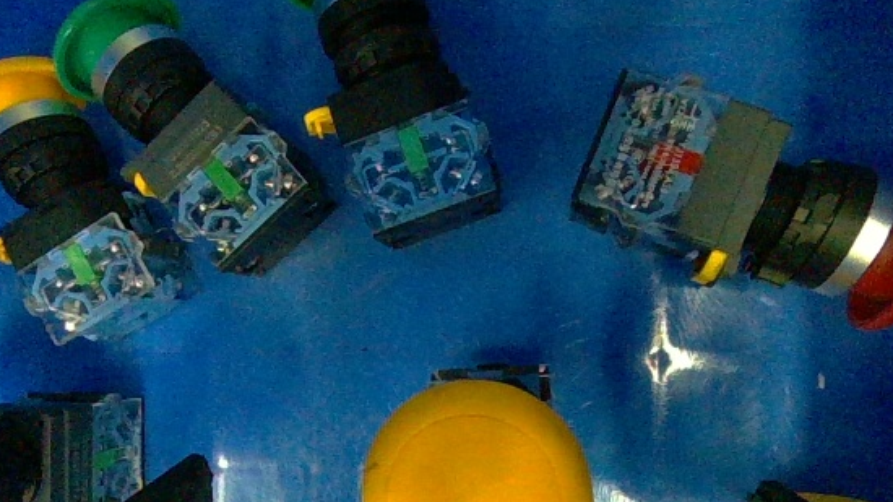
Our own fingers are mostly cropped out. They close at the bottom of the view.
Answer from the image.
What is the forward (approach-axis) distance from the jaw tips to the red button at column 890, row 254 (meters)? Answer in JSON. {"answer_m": 0.043}
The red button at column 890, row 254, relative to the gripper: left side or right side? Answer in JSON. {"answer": "right"}
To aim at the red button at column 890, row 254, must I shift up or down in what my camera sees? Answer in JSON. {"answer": "up"}
